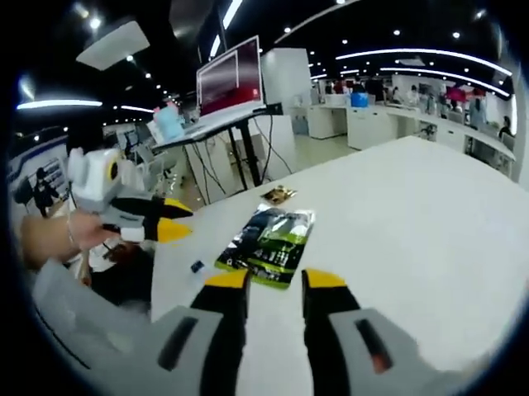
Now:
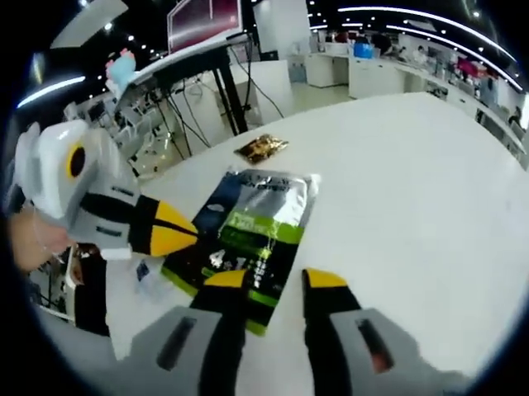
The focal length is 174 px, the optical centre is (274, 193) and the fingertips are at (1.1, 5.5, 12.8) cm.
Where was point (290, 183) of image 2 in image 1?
[299, 215]
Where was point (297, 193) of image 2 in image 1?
[304, 220]
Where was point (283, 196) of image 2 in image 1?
[295, 222]
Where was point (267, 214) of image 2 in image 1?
[286, 231]
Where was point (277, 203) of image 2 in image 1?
[292, 226]
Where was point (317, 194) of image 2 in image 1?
[315, 221]
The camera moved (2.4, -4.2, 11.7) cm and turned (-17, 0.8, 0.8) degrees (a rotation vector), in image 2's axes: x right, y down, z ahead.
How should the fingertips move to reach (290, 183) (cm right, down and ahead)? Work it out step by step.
Same point in image 1: (299, 215)
Lens distortion: small
Corrected for the turn = (299, 215) rotated by (17, -0.8, -0.8) degrees = (297, 163)
Parallax in y = 163 - 183 = -20 px
Pixels from centre = 163 - 193 = -30 px
Depth = (focal length * move down - pixels from centre * move ahead) / parallax = (174 * (-4.2) - (-30) * 11.7) / (-20) = (-730.8 - (-351)) / (-20) = -379.8 / (-20) = 19.0 cm
Right of the camera = (x - centre x) * depth / focal length = (290 - 274) * 19.0 / 174 = 1.7 cm
Down from the camera = (y - centre y) * depth / focal length = (183 - 193) * 19.0 / 174 = -1.1 cm
Offset = (right, down, depth) - fingertips = (1.7, -1.1, 19.0) - (1.1, 5.5, 12.8) = (0.6, -6.6, 6.2) cm
Between the fingers? no
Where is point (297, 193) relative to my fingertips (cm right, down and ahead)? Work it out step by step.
Same point in image 1: (304, 220)
Lens distortion: small
Corrected for the turn = (304, 220) rotated by (17, -0.8, -0.8) degrees = (301, 168)
Parallax in y = 168 - 193 = -25 px
Pixels from centre = 168 - 193 = -25 px
Depth = (focal length * move down - pixels from centre * move ahead) / parallax = (174 * (-4.2) - (-25) * 11.7) / (-25) = (-730.8 - (-292.5)) / (-25) = -438.3 / (-25) = 17.5 cm
Right of the camera = (x - centre x) * depth / focal length = (297 - 274) * 17.5 / 174 = 2.3 cm
Down from the camera = (y - centre y) * depth / focal length = (193 - 193) * 17.5 / 174 = 0.0 cm
Offset = (right, down, depth) - fingertips = (2.3, 0.0, 17.5) - (1.1, 5.5, 12.8) = (1.2, -5.5, 4.7) cm
Between the fingers? no
